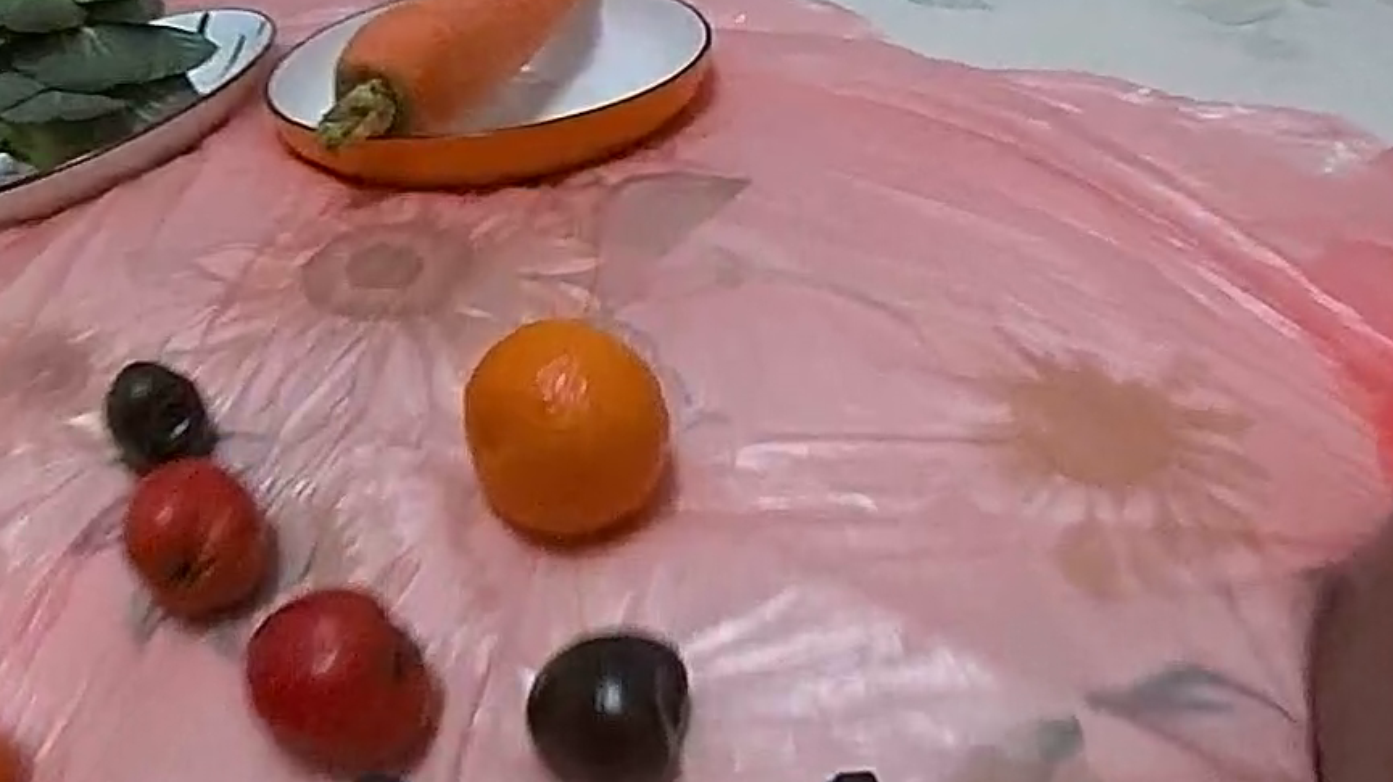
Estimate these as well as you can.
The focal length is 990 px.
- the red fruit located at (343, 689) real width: 4 cm
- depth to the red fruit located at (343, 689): 16 cm
